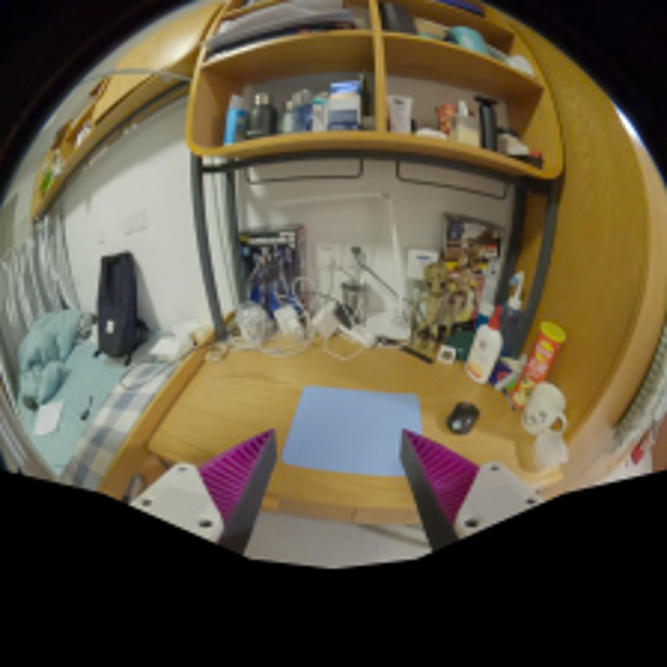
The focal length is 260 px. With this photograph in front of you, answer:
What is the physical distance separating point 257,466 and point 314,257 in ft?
2.489

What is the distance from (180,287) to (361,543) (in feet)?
4.388

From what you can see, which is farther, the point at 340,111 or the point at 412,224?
the point at 412,224

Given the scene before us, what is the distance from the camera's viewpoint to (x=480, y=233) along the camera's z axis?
0.604 m

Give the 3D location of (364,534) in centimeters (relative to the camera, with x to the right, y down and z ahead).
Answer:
(13.2, 87.0, 86.1)

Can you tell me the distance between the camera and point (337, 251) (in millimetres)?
779

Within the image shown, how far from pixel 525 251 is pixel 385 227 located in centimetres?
44.3

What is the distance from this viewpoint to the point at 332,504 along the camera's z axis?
365 millimetres

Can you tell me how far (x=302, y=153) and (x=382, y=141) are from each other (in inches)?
8.65

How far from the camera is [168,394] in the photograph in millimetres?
536

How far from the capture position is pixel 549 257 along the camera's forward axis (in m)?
0.456

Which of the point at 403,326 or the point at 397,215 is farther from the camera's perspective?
the point at 403,326

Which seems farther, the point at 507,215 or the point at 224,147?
the point at 507,215

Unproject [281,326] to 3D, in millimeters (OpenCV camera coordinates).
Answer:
(-160, -20, 781)

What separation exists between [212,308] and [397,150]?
64.3 cm

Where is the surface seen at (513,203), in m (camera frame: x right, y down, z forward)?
(0.558, -0.400, 0.586)

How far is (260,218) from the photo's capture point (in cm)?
76.3

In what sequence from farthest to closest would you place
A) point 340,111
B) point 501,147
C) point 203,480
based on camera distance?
point 501,147
point 340,111
point 203,480

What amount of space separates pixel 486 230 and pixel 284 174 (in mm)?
607

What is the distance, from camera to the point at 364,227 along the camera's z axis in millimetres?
732

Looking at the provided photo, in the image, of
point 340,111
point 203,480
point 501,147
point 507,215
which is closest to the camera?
point 203,480

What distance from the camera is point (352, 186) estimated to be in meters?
0.670

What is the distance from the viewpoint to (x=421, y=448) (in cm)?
12.6
